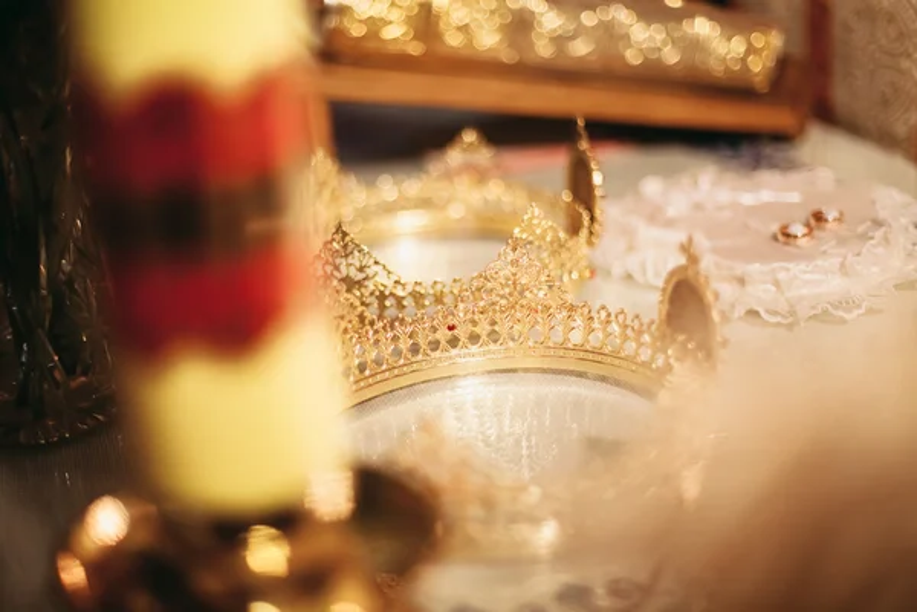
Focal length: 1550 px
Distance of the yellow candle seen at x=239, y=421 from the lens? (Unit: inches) I'd estimate 18.7 in.
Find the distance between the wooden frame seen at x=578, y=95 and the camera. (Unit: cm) About 97.9 cm from the camera.
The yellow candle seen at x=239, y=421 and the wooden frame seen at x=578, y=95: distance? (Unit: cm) Somewhere around 54.9 cm.
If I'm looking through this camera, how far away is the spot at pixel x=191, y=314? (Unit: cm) Approximately 46.4 cm.
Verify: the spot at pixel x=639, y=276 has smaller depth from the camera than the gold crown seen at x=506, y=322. No
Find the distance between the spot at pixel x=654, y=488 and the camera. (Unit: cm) I'd say 55.8 cm.
